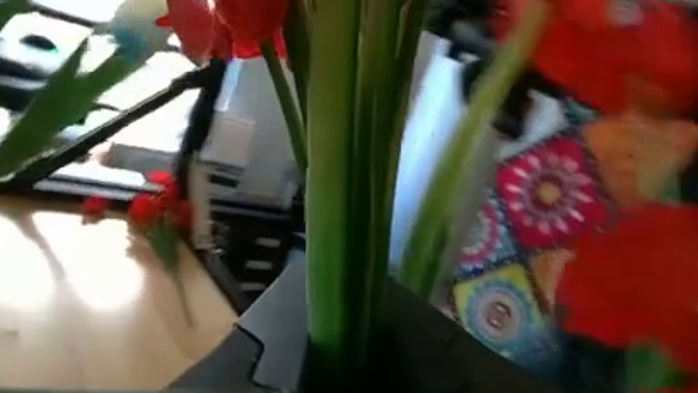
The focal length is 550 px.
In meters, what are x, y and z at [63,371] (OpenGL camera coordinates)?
(-0.236, -0.145, -0.435)

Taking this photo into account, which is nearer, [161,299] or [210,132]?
[161,299]

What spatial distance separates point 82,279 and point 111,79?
0.40m

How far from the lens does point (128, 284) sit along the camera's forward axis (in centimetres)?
60.3

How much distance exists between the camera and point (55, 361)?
0.44 metres

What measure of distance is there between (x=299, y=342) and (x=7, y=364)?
1.486 feet

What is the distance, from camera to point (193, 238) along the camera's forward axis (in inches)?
30.66

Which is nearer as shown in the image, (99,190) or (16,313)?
(16,313)

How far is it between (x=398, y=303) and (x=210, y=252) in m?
0.72

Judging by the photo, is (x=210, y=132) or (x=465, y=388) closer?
(x=465, y=388)

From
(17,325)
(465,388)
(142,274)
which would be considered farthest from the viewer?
(142,274)

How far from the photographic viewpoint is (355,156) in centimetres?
8.1

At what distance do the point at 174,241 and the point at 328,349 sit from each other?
0.72 metres

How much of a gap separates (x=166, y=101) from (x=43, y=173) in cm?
20.1

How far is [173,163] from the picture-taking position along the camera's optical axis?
2.745 ft

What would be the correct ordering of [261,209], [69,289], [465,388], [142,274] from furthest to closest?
1. [261,209]
2. [142,274]
3. [69,289]
4. [465,388]

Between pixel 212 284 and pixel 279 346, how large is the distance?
645 millimetres

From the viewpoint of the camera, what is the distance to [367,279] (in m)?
0.08

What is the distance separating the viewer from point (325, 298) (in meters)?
0.08

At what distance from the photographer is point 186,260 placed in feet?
2.35

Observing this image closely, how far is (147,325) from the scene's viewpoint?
545 mm

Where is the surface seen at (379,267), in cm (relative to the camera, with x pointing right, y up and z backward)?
(0.4, -1.1, -8.5)

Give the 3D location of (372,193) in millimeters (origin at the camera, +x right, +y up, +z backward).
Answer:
(3, 0, -83)
